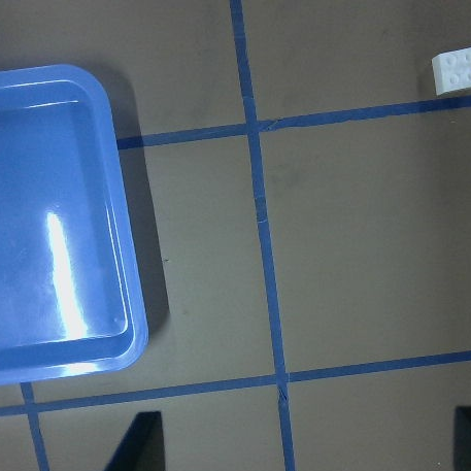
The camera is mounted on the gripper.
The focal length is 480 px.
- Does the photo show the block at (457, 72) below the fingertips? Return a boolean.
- False.
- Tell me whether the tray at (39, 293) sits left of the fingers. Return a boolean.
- True
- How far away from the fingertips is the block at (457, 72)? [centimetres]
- Approximately 35.1 centimeters.
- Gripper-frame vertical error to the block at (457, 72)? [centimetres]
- 17.7 centimeters up.
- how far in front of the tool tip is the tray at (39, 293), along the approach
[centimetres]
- Approximately 28.6 centimeters.
